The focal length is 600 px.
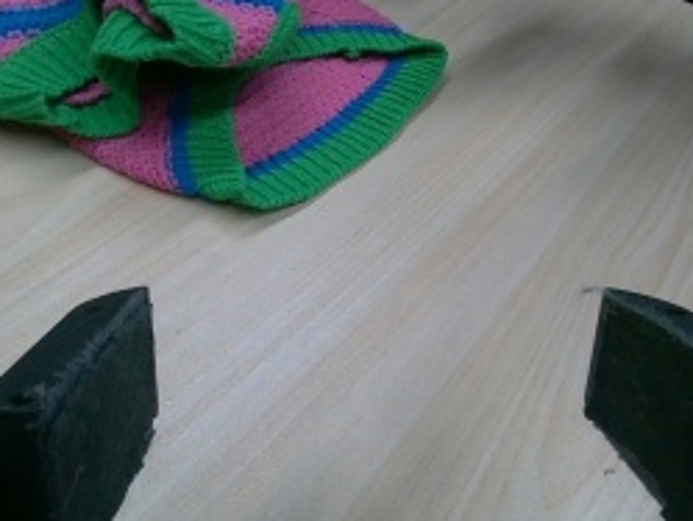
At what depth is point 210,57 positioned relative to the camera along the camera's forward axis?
18.3cm

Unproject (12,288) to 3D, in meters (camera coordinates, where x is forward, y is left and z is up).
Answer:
(0.161, 0.092, -0.008)

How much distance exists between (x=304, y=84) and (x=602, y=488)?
7.23 inches

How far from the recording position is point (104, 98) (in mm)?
204

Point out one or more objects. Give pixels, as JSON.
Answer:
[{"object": "hat", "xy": [168, 71]}]

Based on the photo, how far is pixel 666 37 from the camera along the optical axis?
14.74 inches

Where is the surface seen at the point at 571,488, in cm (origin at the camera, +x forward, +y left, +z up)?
(15.6, -5.8, -5.9)

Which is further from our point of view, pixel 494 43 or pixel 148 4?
pixel 494 43

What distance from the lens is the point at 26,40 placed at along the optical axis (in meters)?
0.204

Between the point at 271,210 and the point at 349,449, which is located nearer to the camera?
the point at 349,449

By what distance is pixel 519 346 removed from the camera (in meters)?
0.185

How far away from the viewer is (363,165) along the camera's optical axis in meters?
0.230

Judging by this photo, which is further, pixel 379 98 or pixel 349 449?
pixel 379 98

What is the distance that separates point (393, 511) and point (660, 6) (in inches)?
15.76

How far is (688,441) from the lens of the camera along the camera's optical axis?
77 mm

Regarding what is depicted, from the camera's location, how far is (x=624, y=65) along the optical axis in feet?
1.105

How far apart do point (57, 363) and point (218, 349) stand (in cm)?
9.5

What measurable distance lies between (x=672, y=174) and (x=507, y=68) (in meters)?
0.092
